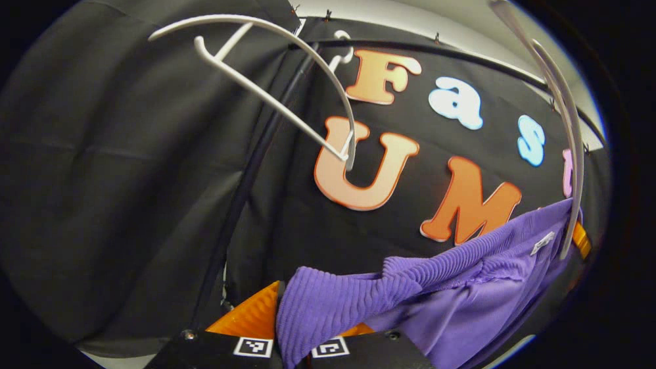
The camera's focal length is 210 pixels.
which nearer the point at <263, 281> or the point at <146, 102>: point at <146, 102>
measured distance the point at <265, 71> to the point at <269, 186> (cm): 53.7
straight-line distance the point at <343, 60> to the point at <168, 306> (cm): 103.1
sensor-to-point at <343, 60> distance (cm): 27.0
